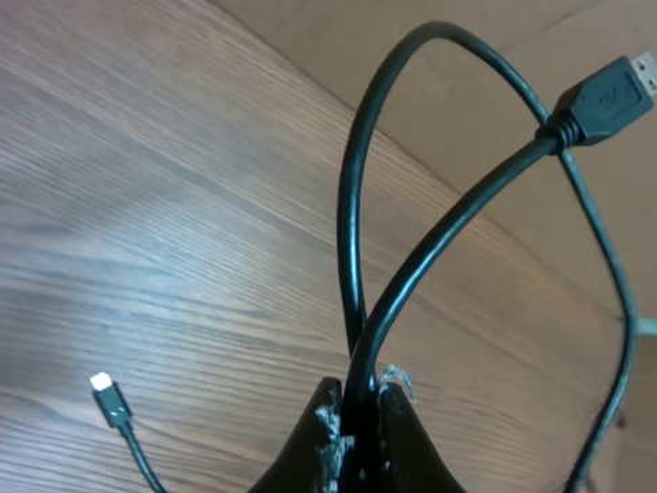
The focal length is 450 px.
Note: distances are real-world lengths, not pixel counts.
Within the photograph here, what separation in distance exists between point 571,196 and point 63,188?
1.775 ft

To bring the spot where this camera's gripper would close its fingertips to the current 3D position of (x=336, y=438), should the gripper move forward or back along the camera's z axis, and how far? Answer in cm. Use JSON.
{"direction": "back", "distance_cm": 2.0}

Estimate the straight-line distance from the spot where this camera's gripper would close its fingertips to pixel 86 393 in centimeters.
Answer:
34.5

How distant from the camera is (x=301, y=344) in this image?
1.536ft

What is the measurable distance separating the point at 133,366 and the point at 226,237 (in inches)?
5.37

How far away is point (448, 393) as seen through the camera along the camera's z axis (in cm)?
57.2

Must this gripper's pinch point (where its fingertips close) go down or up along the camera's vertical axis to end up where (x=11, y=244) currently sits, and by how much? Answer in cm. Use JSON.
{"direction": "up", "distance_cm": 3.5}

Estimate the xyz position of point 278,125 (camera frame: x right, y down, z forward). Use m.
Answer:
(-0.051, -0.128, 0.477)

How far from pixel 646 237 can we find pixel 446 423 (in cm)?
36.4

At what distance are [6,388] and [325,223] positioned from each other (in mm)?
304

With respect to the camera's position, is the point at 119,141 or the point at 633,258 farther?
the point at 633,258

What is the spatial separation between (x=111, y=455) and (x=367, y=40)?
42.6 cm

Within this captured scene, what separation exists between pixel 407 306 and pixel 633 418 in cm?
60.8

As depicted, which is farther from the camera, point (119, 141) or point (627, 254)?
point (627, 254)

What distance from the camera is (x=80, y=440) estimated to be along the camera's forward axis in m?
0.361

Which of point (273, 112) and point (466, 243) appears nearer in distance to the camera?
point (273, 112)

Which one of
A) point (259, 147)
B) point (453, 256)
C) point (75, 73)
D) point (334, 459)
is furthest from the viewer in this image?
point (453, 256)

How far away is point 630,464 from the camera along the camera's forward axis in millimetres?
771

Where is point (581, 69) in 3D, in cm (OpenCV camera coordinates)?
(22.0, -15.5, 36.6)

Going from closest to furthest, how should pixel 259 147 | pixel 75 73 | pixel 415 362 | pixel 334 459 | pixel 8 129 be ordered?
pixel 334 459 → pixel 8 129 → pixel 75 73 → pixel 259 147 → pixel 415 362

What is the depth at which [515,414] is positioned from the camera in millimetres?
640

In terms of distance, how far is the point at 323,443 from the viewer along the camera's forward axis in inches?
2.65

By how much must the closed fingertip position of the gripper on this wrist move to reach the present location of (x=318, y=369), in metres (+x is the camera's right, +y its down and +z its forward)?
(-0.018, 0.096, 0.380)

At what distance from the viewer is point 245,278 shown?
17.42 inches

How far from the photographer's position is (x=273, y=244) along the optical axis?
462mm

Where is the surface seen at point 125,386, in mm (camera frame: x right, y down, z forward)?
(-166, 116, 381)

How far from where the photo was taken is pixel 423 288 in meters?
0.565
